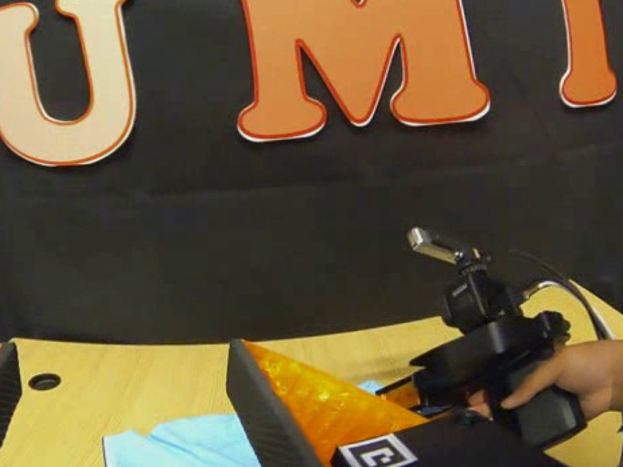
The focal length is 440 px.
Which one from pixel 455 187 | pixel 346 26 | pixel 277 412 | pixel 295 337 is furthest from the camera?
pixel 295 337

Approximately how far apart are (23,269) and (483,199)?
0.78 meters

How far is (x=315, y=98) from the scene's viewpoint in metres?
0.55

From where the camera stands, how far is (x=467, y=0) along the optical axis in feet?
1.65

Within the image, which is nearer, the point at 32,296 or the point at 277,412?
the point at 277,412

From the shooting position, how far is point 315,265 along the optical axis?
0.68 meters

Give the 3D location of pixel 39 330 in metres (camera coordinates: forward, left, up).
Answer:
(0.706, 0.504, -0.240)

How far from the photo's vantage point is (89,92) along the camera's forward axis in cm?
51.4

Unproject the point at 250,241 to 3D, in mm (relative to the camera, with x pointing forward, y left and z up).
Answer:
(643, 90, -13)

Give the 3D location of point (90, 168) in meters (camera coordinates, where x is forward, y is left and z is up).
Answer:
(0.562, 0.321, 0.105)

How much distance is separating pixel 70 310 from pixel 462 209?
686mm

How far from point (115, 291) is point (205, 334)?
181mm

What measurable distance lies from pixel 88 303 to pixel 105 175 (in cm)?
28.2

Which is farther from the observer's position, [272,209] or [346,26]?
[272,209]

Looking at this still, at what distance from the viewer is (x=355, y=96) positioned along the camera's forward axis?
0.55 metres

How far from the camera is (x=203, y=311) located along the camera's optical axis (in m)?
0.70

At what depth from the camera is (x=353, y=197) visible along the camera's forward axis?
626 mm

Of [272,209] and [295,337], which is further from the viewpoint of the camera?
[295,337]

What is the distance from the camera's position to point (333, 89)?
1.787 ft

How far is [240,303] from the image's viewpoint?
0.70m

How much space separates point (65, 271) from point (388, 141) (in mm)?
568

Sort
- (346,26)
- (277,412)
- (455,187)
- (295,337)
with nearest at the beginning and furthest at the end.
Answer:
(277,412)
(346,26)
(455,187)
(295,337)

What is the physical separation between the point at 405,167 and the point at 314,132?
146 millimetres
